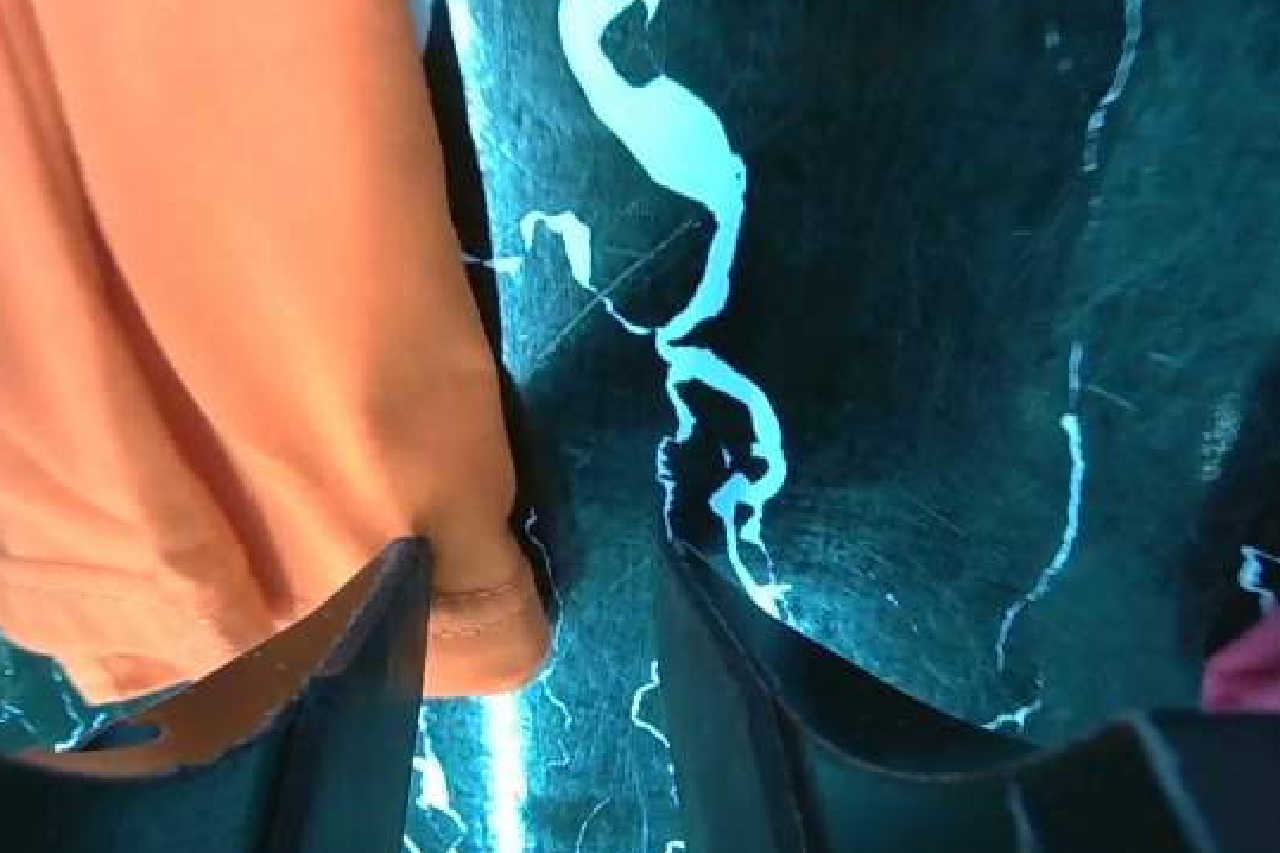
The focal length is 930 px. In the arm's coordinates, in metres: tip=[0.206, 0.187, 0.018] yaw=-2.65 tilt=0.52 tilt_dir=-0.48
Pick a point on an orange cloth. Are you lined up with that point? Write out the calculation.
Orange cloth: at (127, 321)
Where the gripper would land: (553, 531)
Gap right in the image ≈ -0.066 m
Gap up in the image ≈ 0.035 m
Image right, in the arm's axes = (cos(yaw), sin(yaw)) = (cos(-2.65), sin(-2.65)) = (-0.882, -0.472)
Image up, in the arm's axes = (-sin(yaw), cos(yaw)) = (0.472, -0.882)
Move = gap right · image right + gap up · image up = -0.066 · (-0.882, -0.472) + 0.035 · (0.472, -0.882) = (0.075, 0.000) m
New position = tip + move = (0.206, 0.187) + (0.075, 0.000) = (0.281, 0.187) m
Length of the move = √(0.075² + 0.000²) = 0.075 m
Lined up (within 0.02 m)? 0.075 ≥ 0.02, so no
